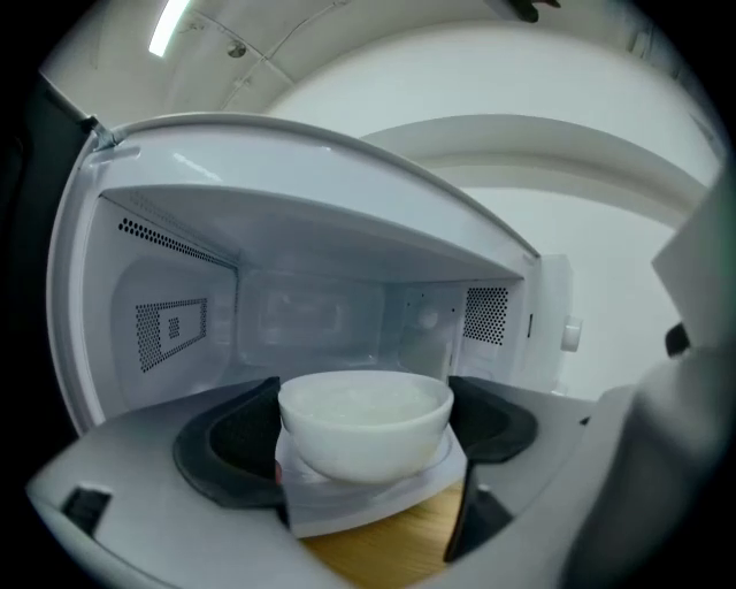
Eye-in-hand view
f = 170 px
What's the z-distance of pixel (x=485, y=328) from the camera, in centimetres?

~16.1cm

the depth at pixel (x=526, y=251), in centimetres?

~12.9cm

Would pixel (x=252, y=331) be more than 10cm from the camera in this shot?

Yes

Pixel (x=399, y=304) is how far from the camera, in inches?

~12.6in

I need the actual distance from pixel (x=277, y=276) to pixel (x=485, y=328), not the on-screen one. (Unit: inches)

~12.9in

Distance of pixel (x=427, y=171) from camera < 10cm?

Yes

